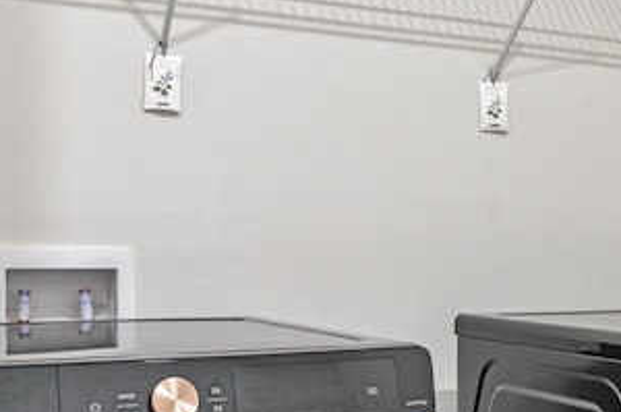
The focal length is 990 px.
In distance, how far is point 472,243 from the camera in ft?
6.55

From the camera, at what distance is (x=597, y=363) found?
1.38m

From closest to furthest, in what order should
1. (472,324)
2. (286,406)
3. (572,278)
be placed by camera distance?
(286,406) → (472,324) → (572,278)

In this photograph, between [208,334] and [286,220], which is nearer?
[208,334]

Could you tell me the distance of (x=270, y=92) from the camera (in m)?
1.85

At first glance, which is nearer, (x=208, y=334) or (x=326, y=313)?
(x=208, y=334)

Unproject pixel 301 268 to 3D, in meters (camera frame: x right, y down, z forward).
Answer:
(-0.02, 0.12, 1.85)

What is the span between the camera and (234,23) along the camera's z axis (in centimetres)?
184

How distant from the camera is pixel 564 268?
2.08 m

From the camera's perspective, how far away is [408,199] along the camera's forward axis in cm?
194

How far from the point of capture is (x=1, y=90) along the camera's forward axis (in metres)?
1.70

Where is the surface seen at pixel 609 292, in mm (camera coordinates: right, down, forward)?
(653, 188, 2111)

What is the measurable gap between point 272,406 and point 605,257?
1273 millimetres

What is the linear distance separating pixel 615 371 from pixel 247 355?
0.57 metres

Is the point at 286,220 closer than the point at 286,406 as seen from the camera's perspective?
No

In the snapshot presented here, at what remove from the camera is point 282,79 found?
1.87 m

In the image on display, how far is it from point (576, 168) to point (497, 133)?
0.21m

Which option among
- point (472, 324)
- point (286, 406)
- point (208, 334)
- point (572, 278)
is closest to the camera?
point (286, 406)

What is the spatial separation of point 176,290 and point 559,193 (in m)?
0.84

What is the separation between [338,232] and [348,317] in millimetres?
162

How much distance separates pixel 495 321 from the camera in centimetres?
165

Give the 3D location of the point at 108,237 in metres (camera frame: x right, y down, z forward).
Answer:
(-0.34, 0.05, 1.73)

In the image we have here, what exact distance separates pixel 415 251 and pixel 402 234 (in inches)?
1.7
